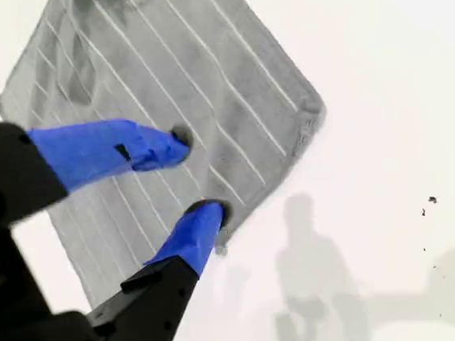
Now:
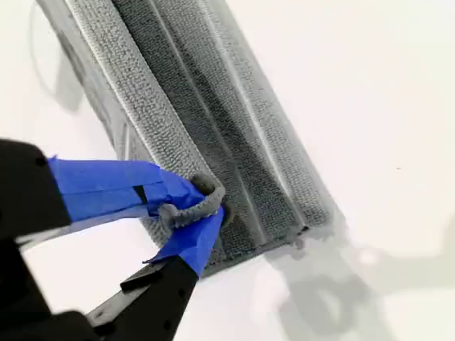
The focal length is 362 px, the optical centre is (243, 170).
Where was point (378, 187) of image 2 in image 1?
[312, 256]
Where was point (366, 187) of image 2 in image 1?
[304, 254]
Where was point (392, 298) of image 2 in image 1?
out of view
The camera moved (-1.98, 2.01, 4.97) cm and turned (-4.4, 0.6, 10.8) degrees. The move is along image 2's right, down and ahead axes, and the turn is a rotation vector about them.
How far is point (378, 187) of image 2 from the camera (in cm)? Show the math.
Same point in image 1: (312, 256)
Lens distortion: small
Without the rotation = (312, 256) rotated by (4.4, -0.6, -10.8) degrees = (319, 213)
Disparity in x = 319 - 378 = -59 px
Pixels from centre = 319 - 243 = 76 px
Depth = (focal length * move right - pixels from centre * move ahead) / disparity = (362 * (-1.98) - 76 * 4.97) / (-59) = (-716.76 - 377.72) / (-59) = -1094.48 / (-59) = 18.6 cm
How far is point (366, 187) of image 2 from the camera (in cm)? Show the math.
Same point in image 1: (304, 254)
Lens distortion: small
Without the rotation = (304, 254) rotated by (4.4, -0.6, -10.8) degrees = (311, 213)
Disparity in x = 311 - 366 = -55 px
Pixels from centre = 311 - 243 = 68 px
Depth = (focal length * move right - pixels from centre * move ahead) / disparity = (362 * (-1.98) - 68 * 4.97) / (-55) = (-716.76 - 337.96) / (-55) = -1054.72 / (-55) = 19.2 cm
